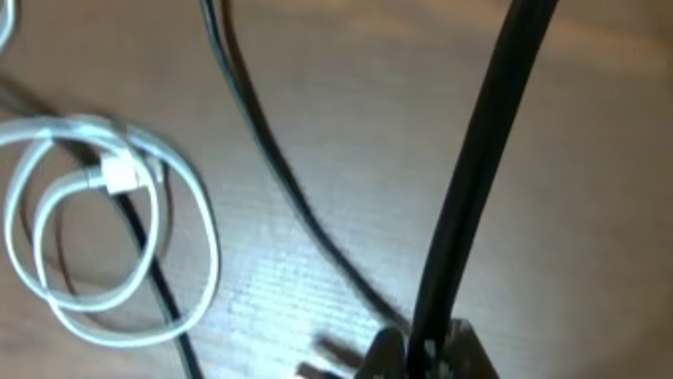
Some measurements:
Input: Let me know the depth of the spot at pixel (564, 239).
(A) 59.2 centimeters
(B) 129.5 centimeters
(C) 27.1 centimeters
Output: C
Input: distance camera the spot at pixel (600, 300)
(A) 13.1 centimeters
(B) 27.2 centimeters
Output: B
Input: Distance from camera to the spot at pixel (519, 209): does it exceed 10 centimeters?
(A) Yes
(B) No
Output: A
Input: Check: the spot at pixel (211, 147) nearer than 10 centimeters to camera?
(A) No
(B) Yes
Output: A
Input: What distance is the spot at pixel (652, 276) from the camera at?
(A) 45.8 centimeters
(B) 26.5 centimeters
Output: B
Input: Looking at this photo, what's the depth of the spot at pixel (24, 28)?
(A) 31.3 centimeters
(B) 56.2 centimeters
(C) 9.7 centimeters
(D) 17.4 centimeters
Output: A
